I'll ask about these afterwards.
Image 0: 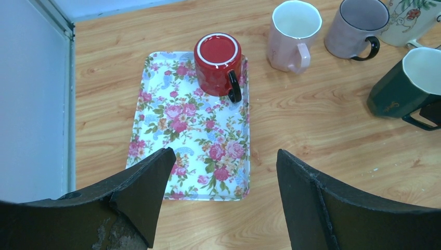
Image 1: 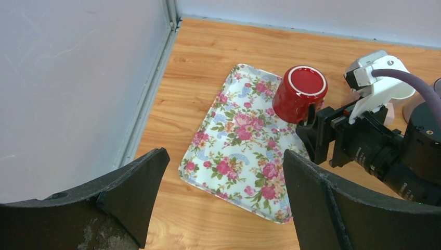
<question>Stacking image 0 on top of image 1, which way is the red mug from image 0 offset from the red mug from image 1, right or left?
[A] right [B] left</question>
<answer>[B] left</answer>
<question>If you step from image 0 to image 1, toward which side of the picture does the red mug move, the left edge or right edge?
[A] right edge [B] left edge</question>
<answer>[A] right edge</answer>
